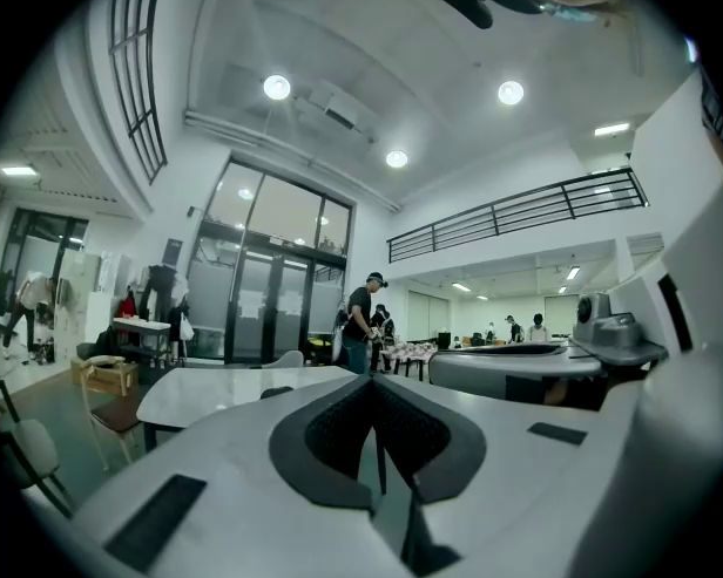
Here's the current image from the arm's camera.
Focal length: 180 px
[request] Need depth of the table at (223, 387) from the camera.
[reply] I'd say 66.3 cm.
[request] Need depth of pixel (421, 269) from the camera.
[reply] I'd say 401.3 cm.
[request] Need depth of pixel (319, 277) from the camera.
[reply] I'd say 417.5 cm.
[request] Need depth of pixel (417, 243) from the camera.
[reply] I'd say 428.6 cm.
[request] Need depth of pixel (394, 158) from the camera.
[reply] I'd say 345.7 cm.
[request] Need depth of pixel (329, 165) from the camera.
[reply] I'd say 365.6 cm.
